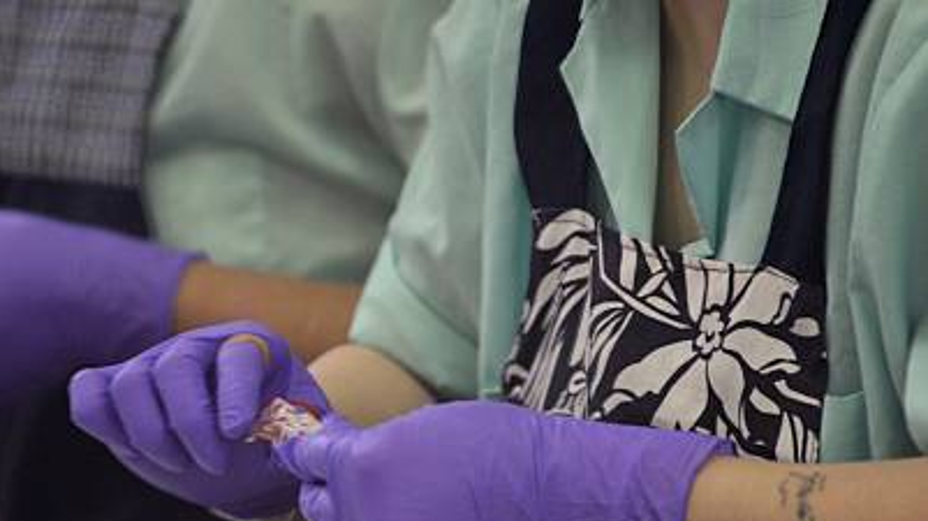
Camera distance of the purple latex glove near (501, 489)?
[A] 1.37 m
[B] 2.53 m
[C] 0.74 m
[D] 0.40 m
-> [A]
